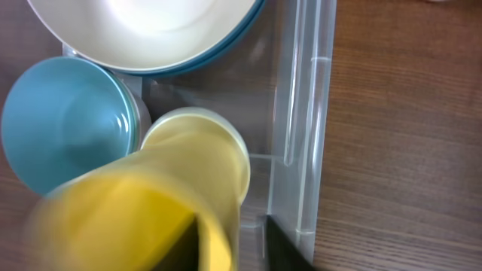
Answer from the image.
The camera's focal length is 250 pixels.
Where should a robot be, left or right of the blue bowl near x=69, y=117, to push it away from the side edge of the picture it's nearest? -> left
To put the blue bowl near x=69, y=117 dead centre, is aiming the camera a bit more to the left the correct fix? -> yes
